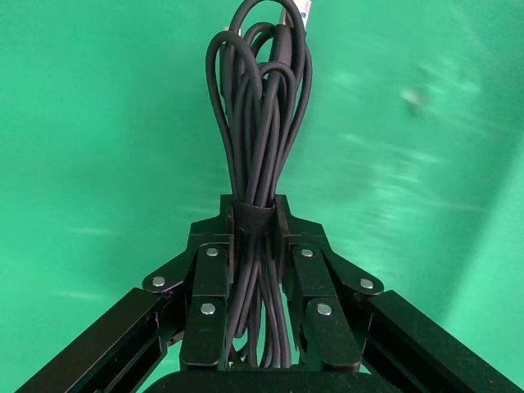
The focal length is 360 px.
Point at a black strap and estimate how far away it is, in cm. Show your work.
Location: (251, 216)
Edge pixels: (233, 214), (270, 222)
Apparent size = sqrt((270 - 233)^2 + (222 - 214)^2) = 38 px
Physical size: about 1.6 cm
Depth = focal length * physical size / apparent size = 360 * 1.6 / 38 = 15.2 cm
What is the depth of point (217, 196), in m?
0.201
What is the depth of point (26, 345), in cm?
23.5
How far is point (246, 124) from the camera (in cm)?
14.2
